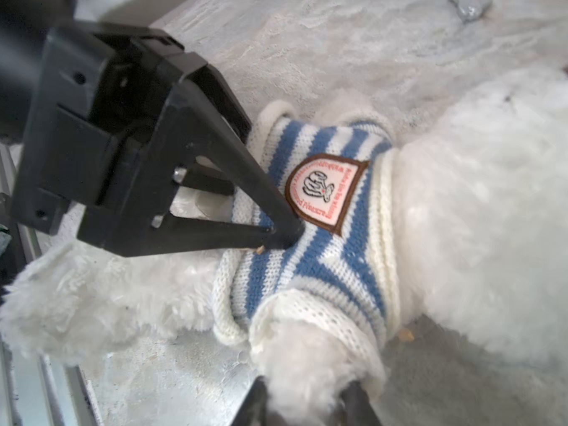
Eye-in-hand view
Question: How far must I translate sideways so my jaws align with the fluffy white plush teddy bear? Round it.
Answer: 8 centimeters to the right.

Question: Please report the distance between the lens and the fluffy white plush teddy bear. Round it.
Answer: ~9 centimeters.

